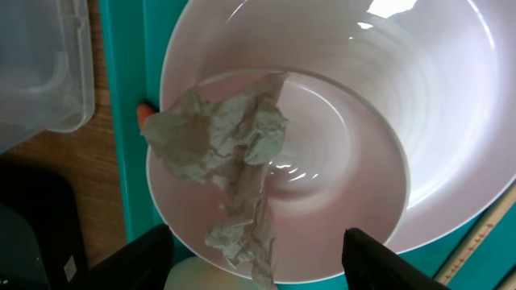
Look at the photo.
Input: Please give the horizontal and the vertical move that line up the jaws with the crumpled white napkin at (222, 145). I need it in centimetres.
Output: left 1.5, up 2.2
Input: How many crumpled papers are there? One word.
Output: One
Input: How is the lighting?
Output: The lighting is dim, with bright reflections on the glossy dishes.
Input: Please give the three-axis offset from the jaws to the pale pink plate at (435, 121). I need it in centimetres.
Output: right 9.7, up 2.2, forward 6.2
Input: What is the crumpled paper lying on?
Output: a pinkish dish
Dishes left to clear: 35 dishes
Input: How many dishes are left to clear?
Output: 35 dishes
